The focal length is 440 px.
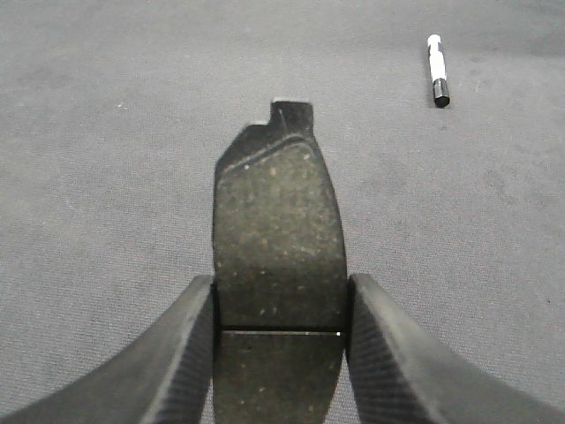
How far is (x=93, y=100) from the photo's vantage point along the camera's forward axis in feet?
1.75

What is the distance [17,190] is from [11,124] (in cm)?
11.1

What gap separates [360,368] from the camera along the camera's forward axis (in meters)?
0.10

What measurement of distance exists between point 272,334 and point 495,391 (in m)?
0.06

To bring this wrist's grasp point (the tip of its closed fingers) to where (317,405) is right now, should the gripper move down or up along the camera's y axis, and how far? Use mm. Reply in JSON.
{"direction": "down", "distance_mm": 28}

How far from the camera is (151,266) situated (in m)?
0.38

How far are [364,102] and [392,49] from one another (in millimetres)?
126

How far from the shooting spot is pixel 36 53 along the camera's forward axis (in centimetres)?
60.3

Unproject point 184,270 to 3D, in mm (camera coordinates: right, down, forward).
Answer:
(-85, 63, 379)

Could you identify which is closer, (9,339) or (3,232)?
(9,339)

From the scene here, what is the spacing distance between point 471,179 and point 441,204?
0.158 ft

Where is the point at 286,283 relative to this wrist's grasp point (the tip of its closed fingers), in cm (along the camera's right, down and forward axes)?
(0.1, -0.8, -1.0)

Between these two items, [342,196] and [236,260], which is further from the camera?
[342,196]

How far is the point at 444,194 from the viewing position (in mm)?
428

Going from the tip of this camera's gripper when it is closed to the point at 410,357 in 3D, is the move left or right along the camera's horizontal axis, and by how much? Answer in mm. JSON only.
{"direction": "right", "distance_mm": 22}

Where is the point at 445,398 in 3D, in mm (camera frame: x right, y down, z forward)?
(24, 29, 64)

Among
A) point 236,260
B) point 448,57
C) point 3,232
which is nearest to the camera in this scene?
point 236,260

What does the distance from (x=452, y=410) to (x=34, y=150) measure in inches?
20.37

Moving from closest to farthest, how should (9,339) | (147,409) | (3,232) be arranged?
(147,409) → (9,339) → (3,232)

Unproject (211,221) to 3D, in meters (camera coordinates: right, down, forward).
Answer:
(-0.068, 0.022, 0.411)

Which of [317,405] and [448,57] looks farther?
[448,57]

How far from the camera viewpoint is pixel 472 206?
0.42 m

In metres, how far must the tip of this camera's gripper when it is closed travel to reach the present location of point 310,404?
0.03

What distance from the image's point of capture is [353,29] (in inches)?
24.75

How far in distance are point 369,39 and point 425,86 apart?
4.82 inches

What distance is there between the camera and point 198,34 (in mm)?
629

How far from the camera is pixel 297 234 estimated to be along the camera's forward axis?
0.365 feet
